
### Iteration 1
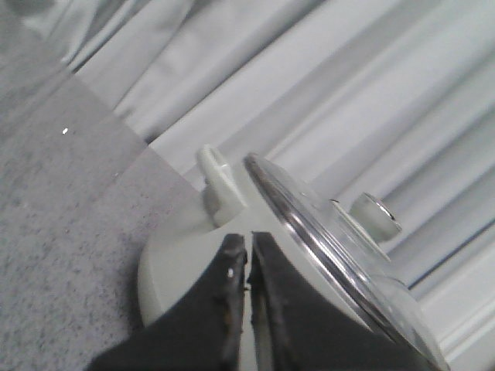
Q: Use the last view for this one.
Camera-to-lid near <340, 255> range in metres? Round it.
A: 0.24 m
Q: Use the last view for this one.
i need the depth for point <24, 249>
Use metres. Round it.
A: 0.25 m

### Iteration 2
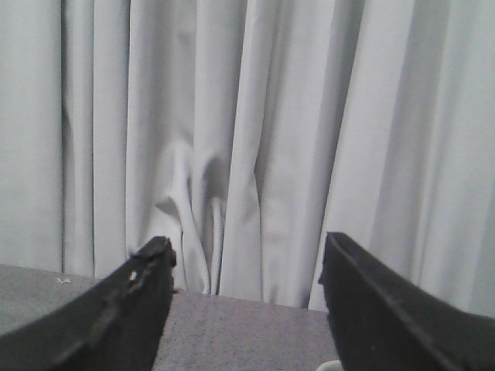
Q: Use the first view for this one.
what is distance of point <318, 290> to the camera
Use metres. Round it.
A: 0.22 m
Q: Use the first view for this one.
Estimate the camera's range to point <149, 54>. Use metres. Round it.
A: 0.61 m
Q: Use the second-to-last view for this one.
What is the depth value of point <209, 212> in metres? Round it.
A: 0.27 m
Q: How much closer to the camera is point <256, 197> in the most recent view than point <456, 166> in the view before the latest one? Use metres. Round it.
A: 0.13 m
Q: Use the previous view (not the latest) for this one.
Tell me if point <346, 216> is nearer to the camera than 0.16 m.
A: No
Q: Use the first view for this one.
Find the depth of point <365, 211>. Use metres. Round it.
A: 0.34 m
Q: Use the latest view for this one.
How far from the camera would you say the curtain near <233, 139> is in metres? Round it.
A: 0.65 m
